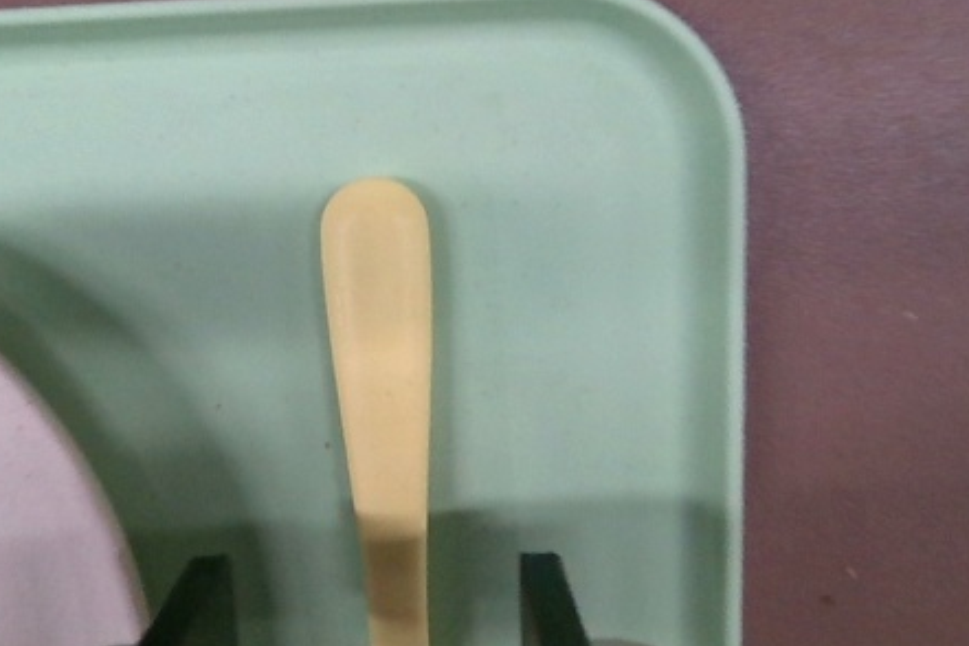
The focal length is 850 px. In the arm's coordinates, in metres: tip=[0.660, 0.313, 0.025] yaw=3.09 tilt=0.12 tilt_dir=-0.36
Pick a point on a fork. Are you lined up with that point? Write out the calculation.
Fork: pixel (374, 238)
Going straight down, the gripper lands at: (385, 569)
Error right in the picture ≈ -0.001 m
Error up in the picture ≈ 0.068 m
Picture right, in the arm's axes = (cos(yaw), sin(yaw)) = (cos(3.09), sin(3.09)) = (-0.999, 0.052)
Picture up, in the arm's axes = (-sin(yaw), cos(yaw)) = (-0.052, -0.999)
Move = error right × picture right + error up × picture up = -0.001 × (-0.999, 0.052) + 0.068 × (-0.052, -0.999) = (-0.003, -0.068) m
Goal = tip + move = (0.660, 0.313) + (-0.003, -0.068) = (0.657, 0.245) m
Distance to move = √((-0.003)² + (-0.068)²) = 0.068 m
Lined up (within 0.02 m)? 0.068 ≥ 0.02, so no
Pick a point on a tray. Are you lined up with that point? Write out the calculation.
Tray: pixel (102, 181)
Going straight down, the gripper lands at: (385, 569)
Error right in the picture ≈ -0.060 m
Error up in the picture ≈ 0.081 m
Picture right, in the arm's axes = (cos(yaw), sin(yaw)) = (cos(3.09), sin(3.09)) = (-0.999, 0.052)
Picture up, in the arm's axes = (-sin(yaw), cos(yaw)) = (-0.052, -0.999)
Move = error right × picture right + error up × picture up = -0.060 × (-0.999, 0.052) + 0.081 × (-0.052, -0.999) = (0.056, -0.084) m
Goal = tip + move = (0.660, 0.313) + (0.056, -0.084) = (0.716, 0.229) m
Distance to move = √(0.056² + (-0.084)²) = 0.101 m
Lined up (within 0.02 m)? 0.101 ≥ 0.02, so no
